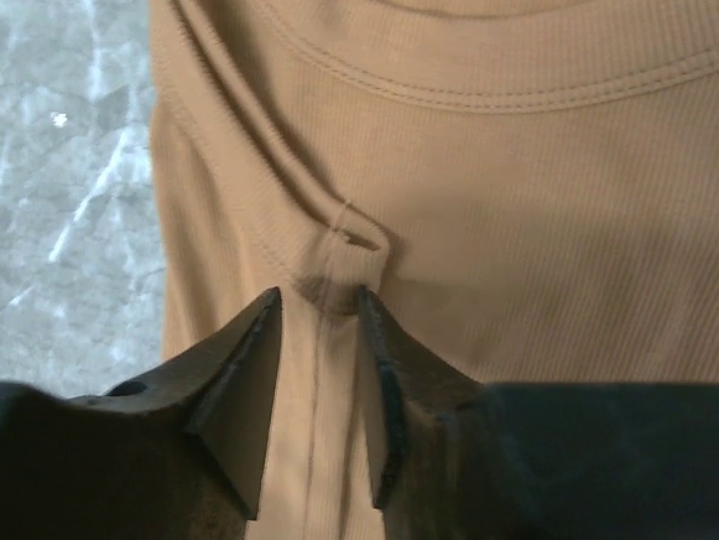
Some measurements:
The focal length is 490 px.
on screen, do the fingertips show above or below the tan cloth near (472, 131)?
below
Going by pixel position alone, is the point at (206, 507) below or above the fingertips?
below
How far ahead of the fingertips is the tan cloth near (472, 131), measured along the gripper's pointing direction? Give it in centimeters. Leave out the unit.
2.5
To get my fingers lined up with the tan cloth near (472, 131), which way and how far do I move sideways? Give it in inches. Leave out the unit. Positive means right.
+1.6
